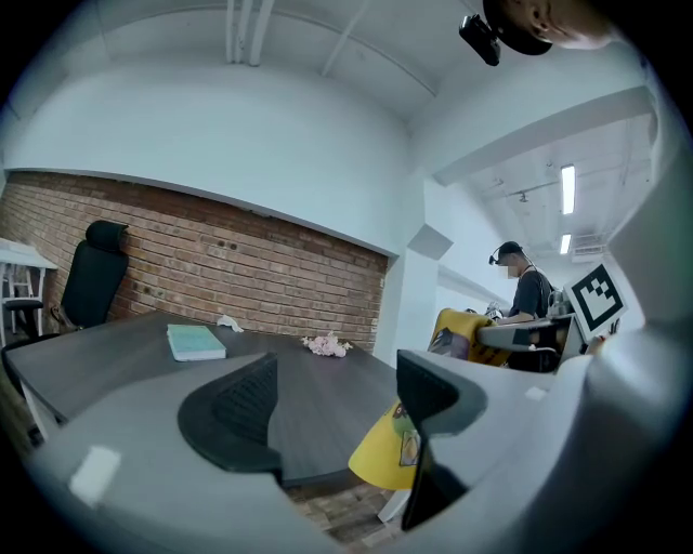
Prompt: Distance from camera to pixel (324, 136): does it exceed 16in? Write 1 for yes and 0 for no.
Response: 1

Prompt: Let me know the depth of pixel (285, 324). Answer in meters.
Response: 0.916m from the camera.

